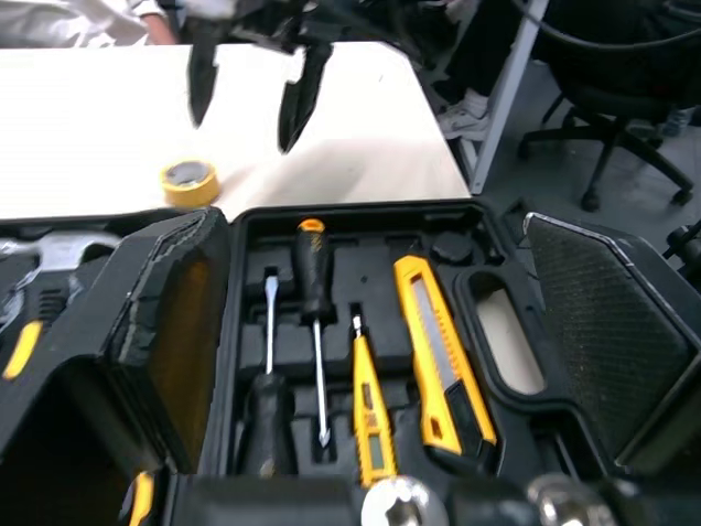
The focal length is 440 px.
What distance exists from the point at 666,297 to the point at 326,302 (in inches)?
8.16

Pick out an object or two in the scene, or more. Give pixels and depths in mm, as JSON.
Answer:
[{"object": "tape roll", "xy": [187, 182], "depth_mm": 341}, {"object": "case", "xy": [497, 225], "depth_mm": 305}]

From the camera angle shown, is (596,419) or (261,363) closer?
(596,419)

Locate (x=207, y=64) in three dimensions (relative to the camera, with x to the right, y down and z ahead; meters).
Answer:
(-0.095, -0.133, 0.286)

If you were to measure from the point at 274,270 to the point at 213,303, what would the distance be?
19.8 centimetres

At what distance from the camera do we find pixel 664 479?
59 mm

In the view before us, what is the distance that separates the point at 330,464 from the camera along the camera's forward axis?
20.7cm

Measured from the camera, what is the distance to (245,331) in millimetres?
245

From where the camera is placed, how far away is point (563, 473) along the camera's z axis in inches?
8.38

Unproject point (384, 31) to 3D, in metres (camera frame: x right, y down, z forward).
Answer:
(0.020, -0.139, 0.257)

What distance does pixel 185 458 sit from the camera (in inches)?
2.68

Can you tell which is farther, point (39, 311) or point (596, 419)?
point (39, 311)

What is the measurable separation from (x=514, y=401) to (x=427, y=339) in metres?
0.056

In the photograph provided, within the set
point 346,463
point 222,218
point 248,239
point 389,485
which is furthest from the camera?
point 248,239

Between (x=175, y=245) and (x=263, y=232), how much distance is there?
0.766 ft

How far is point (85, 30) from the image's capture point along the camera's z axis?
2.670ft

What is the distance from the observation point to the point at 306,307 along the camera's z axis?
0.255 metres

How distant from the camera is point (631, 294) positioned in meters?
0.065
